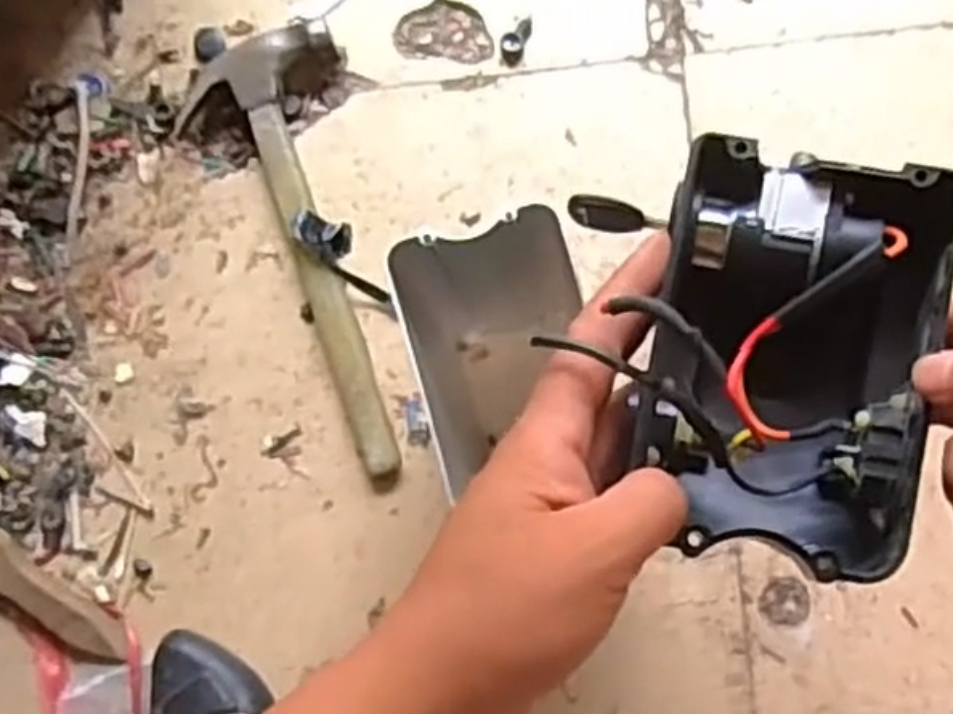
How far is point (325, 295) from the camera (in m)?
0.721
